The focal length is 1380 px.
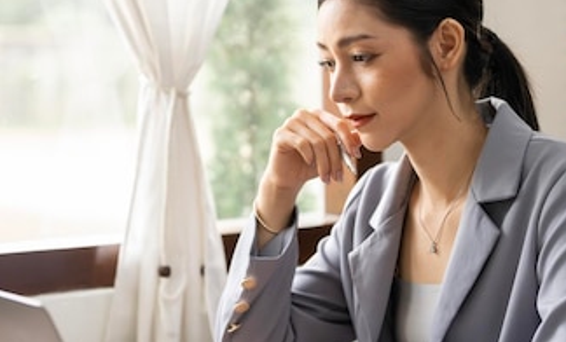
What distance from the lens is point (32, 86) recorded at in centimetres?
254

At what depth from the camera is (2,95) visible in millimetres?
2514

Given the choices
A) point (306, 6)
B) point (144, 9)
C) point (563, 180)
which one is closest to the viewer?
point (563, 180)

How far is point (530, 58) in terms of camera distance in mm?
3135

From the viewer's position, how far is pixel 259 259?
2057 millimetres

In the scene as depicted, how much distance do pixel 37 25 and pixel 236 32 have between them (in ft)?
1.51

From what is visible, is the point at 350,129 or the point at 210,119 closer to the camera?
the point at 350,129

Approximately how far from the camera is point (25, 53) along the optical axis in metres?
2.53

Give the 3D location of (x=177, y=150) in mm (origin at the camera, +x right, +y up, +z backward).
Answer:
(-190, 36, -2478)

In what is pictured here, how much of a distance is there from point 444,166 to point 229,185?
867mm

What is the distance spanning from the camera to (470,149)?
80.3 inches

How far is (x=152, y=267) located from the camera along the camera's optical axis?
2456mm

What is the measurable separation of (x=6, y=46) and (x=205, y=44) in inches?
14.3

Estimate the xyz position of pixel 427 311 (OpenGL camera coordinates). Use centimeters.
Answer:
(21, -21, -201)

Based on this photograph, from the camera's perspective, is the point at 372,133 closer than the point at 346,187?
Yes

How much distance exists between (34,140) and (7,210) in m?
0.14

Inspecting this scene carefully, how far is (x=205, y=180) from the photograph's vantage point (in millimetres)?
2505

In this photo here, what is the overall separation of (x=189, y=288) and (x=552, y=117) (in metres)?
1.13

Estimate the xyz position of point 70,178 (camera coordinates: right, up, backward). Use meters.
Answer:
(-0.40, -0.01, -2.58)

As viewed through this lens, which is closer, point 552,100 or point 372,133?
point 372,133

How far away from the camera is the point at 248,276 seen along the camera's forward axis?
2.06m

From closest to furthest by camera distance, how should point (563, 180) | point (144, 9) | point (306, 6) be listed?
point (563, 180) → point (144, 9) → point (306, 6)

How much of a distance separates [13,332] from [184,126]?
3.39 ft
